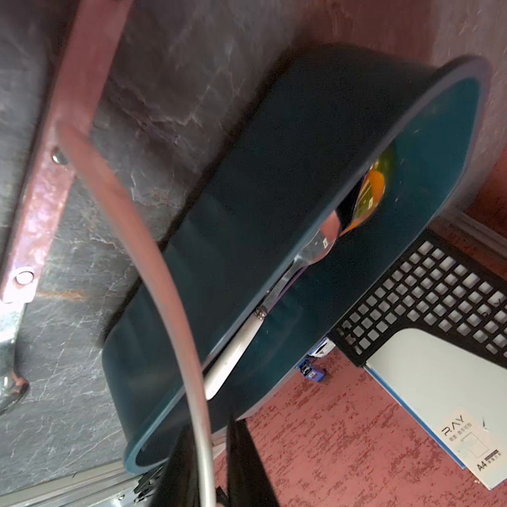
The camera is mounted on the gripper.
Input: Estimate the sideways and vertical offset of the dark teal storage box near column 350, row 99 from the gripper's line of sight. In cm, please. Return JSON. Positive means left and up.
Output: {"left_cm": -5, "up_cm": 9}
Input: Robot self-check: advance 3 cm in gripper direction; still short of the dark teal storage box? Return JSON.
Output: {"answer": true}
